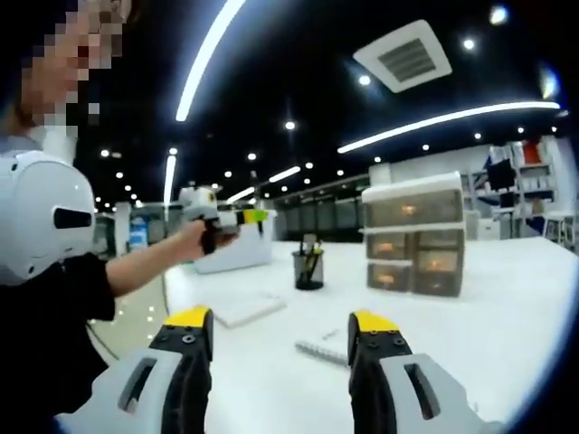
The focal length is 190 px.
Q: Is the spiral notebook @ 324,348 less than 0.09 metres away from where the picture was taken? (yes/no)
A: no
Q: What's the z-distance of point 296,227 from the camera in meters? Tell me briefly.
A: The camera sees point 296,227 at a depth of 6.07 metres.
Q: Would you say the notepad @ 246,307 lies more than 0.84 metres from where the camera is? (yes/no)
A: no
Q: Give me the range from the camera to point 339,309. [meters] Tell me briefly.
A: Looking through the camera, point 339,309 is about 0.33 metres away.
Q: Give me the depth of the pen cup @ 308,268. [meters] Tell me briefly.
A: The range from the camera to the pen cup @ 308,268 is 0.47 metres.
